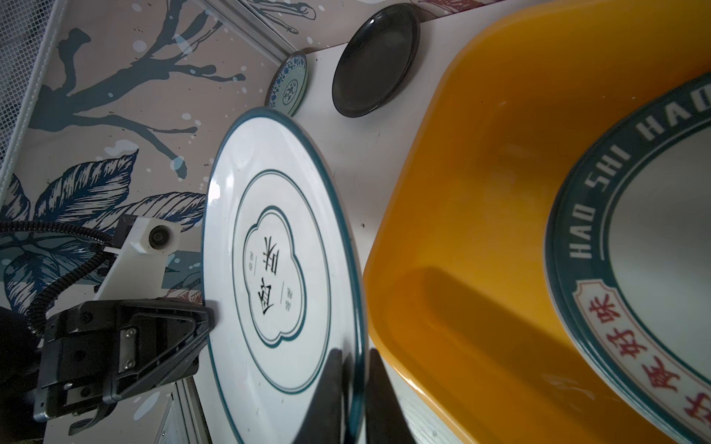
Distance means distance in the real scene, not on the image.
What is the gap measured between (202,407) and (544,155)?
0.697 m

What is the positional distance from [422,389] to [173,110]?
577 mm

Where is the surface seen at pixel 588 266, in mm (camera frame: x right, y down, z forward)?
(136, 26, 145)

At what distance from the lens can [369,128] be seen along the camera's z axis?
1.142ft

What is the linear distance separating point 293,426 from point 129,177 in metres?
0.525

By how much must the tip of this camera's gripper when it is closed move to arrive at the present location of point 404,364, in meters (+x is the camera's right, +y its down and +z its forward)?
(0.035, 0.044, 0.078)

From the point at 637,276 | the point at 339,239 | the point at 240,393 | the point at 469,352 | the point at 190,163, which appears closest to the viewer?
the point at 339,239

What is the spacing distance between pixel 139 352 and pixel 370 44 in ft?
1.383

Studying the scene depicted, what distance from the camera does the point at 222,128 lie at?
1.742ft

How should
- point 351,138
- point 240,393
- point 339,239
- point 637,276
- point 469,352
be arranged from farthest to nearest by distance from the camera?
point 351,138 > point 469,352 > point 240,393 > point 637,276 > point 339,239

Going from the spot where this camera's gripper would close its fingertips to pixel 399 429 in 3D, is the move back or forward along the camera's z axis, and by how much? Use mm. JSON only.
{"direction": "back", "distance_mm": 34}

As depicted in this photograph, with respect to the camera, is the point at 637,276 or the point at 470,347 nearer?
the point at 637,276

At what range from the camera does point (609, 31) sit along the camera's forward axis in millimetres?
149

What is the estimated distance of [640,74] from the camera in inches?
6.28

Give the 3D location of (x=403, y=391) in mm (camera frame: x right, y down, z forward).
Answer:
(48, 157, 241)

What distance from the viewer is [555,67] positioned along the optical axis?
18.2 centimetres

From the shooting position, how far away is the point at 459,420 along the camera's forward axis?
0.144 meters

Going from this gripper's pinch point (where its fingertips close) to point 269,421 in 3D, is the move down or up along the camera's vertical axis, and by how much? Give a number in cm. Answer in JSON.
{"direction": "down", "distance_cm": 6.7}

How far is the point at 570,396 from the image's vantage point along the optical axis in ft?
0.539

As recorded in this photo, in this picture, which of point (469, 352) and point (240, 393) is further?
point (469, 352)

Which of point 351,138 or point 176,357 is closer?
point 176,357

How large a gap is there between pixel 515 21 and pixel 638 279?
16.6cm

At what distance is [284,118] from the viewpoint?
114 millimetres

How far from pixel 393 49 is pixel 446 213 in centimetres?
23.6

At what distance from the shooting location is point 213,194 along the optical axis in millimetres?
193

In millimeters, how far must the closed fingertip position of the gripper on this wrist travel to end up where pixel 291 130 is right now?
93

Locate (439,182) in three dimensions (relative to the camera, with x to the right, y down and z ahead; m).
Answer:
(0.078, -0.031, 0.230)
